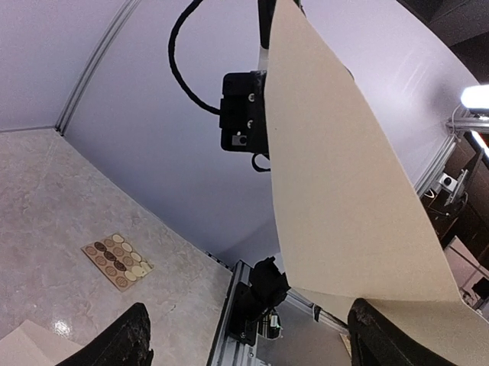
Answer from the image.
the paper at pixel <357, 236> forward distance from tips along the tool axis: 1.1 centimeters
lateral correction for the paper at pixel <357, 236>: 4.0 centimeters right
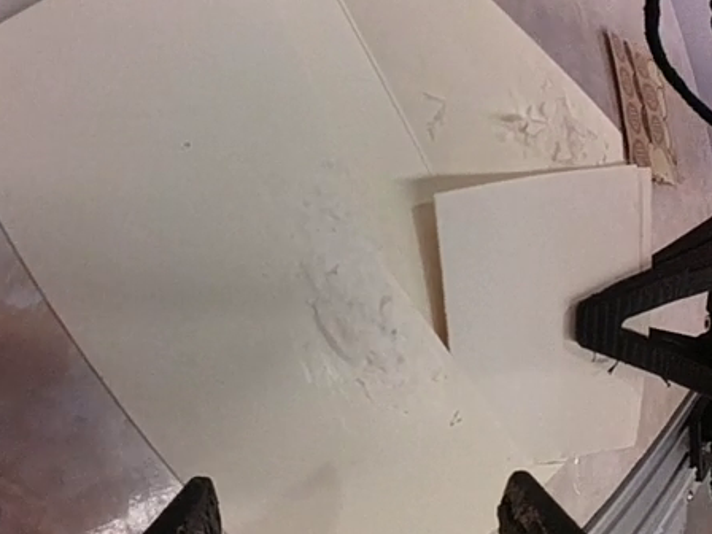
the paper at pixel <530, 245> forward distance from tips along the tool axis: 8.6 centimeters
lateral correction for the paper at pixel <530, 245>: 5.4 centimeters right
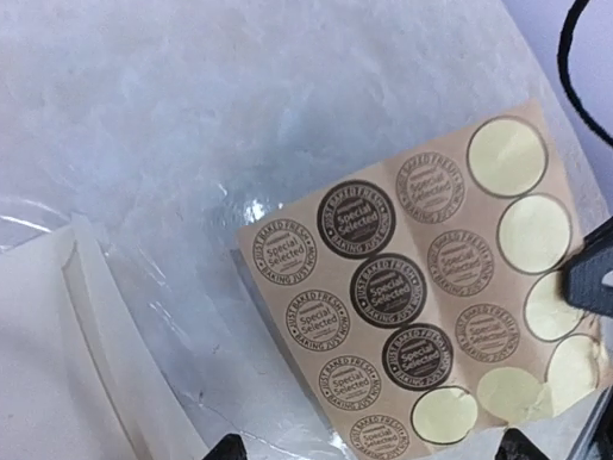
the round brown sticker at pixel <430, 187> forward distance from tips along the tool axis: 6.9 centimeters
lateral correction for the round brown sticker at pixel <430, 187>: 2.0 centimeters right
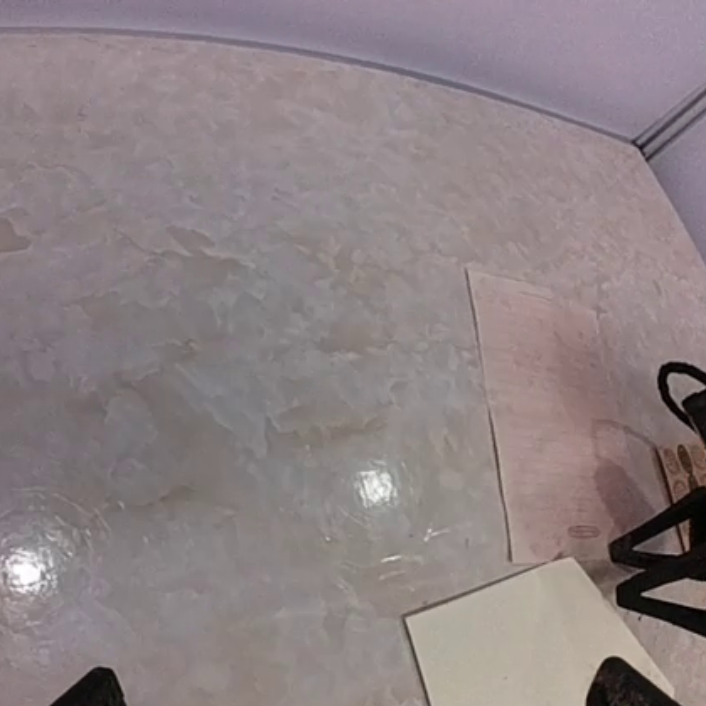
the paper at pixel <546, 379> forward distance from tips along the tool axis: 31.6 centimeters
lateral correction for the paper at pixel <546, 379>: 14.3 centimeters right
